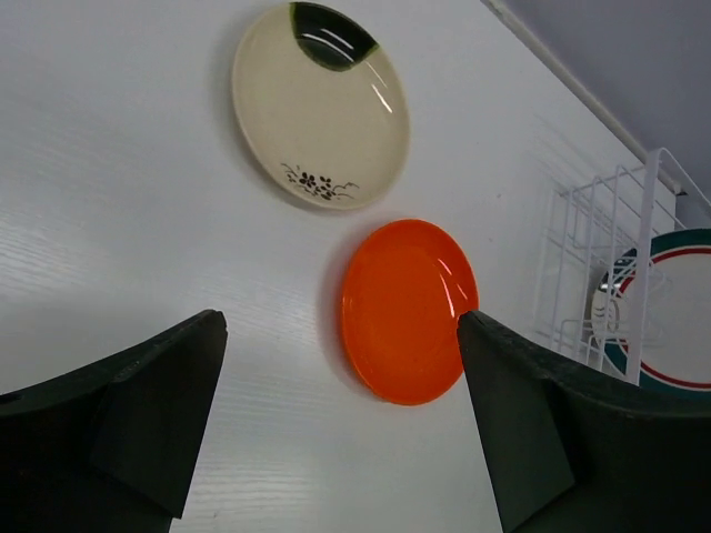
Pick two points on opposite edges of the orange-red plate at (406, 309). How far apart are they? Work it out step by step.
Physical size ≈ 14.7 cm
Opposite edges: (384, 400), (426, 223)
Size in the image = √((426 − 384)² + (400 − 223)²) = 182 px
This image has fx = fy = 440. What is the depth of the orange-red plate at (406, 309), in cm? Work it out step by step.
Depth = focal length × physical size ÷ size in the image = 440 × 14.7 ÷ 182 = 35.5 cm
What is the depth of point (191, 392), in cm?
12.2
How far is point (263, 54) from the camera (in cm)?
29.6
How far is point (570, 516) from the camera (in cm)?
7.7
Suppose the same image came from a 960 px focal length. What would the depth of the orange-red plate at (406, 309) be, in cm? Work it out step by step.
Depth = focal length × physical size ÷ size in the image = 960 × 14.7 ÷ 182 = 77.5 cm
